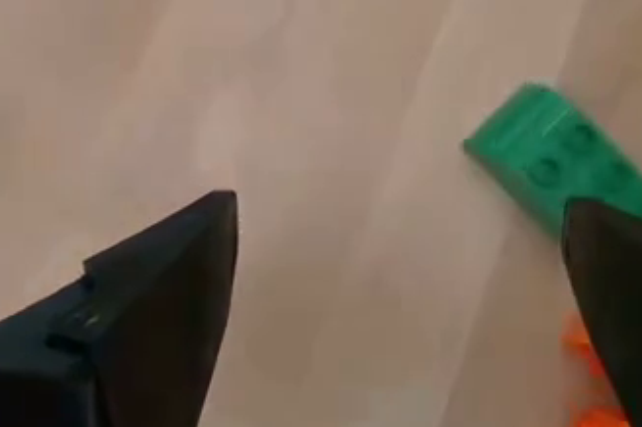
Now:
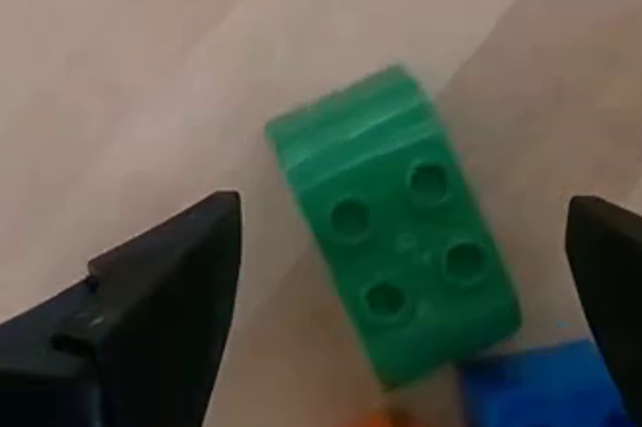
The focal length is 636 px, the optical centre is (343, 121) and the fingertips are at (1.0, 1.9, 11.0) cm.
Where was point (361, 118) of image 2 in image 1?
[525, 114]
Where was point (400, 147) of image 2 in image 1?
[555, 123]
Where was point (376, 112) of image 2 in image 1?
[532, 109]
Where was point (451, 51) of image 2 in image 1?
[551, 65]
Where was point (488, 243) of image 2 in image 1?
[626, 159]
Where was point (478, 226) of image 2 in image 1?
[616, 151]
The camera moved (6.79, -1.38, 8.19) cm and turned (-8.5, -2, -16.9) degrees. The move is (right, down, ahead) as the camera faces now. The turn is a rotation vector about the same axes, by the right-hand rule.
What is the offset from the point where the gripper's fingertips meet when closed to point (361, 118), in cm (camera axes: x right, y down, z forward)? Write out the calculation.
Match in image 1: (525, 114)
Lens distortion: small
Corrected for the turn = (525, 114) rotated by (8.5, 2, 16.9) degrees = (558, 77)
Disparity in x = 558 − 361 = 197 px
Pixels from centre = 558 − 343 = 215 px
Depth = (focal length × move right − pixels from centre × move ahead) / disparity = (636 × 6.79 − 215 × 8.19) / 197 = (4318.44 − 1760.85) / 197 = 2557.59 / 197 = 13.0 cm
Right of the camera = (x − centre x) × depth / focal length = (361 − 343) × 13.0 / 636 = 0.4 cm
Down from the camera = (y − centre y) × depth / focal length = (118 − 121) × 13.0 / 636 = -0.1 cm
Offset = (right, down, depth) − fingertips = (0.4, -0.1, 13.0) − (1.0, 1.9, 11.0) = (-0.6, -2.0, 2.0) cm
Would the fingertips close on that exact spot? no
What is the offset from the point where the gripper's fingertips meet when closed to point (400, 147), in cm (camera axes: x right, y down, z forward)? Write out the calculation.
Match in image 1: (555, 123)
Lens distortion: small
Corrected for the turn = (555, 123) rotated by (8.5, 2, 16.9) degrees = (584, 95)
Disparity in x = 584 − 400 = 184 px
Pixels from centre = 584 − 343 = 241 px
Depth = (focal length × move right − pixels from centre × move ahead) / disparity = (636 × 6.79 − 241 × 8.19) / 184 = (4318.44 − 1973.79) / 184 = 2344.65 / 184 = 12.7 cm
Right of the camera = (x − centre x) × depth / focal length = (400 − 343) × 12.7 / 636 = 1.1 cm
Down from the camera = (y − centre y) × depth / focal length = (147 − 121) × 12.7 / 636 = 0.5 cm
Offset = (right, down, depth) − fingertips = (1.1, 0.5, 12.7) − (1.0, 1.9, 11.0) = (0.1, -1.4, 1.7) cm
Would the fingertips close on that exact spot? no
